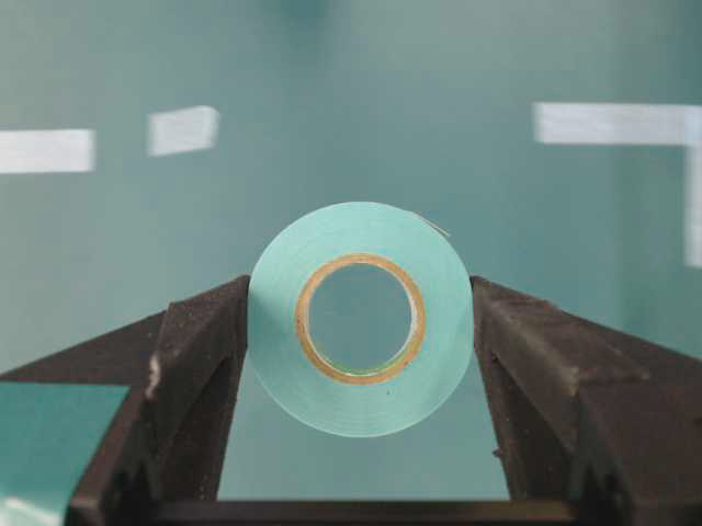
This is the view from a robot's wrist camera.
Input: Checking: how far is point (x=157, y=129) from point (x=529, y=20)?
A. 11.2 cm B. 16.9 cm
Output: B
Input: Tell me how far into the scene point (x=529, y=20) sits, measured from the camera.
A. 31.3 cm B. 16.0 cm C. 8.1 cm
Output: A
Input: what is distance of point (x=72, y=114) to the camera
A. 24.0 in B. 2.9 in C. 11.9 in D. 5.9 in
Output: C
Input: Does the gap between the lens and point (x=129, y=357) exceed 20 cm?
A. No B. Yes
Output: A
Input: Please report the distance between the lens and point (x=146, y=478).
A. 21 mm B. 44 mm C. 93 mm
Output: C
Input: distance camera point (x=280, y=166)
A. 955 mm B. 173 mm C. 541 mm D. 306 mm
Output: D
